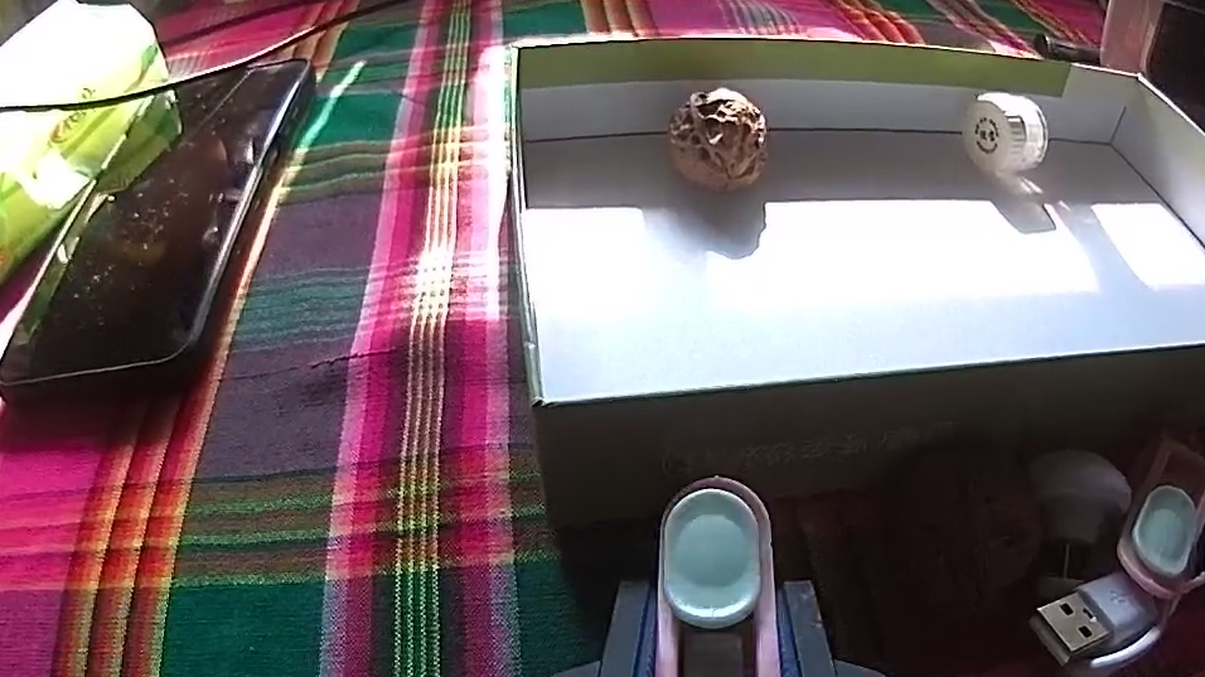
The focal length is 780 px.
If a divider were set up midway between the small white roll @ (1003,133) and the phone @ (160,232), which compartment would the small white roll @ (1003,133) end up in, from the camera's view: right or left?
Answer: Right.
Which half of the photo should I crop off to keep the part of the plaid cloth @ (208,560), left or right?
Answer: Right.
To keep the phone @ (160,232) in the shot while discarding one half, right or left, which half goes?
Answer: Right.
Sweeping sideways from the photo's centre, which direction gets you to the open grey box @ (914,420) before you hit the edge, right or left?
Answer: Right.
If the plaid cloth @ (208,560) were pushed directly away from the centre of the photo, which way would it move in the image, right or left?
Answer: Left.
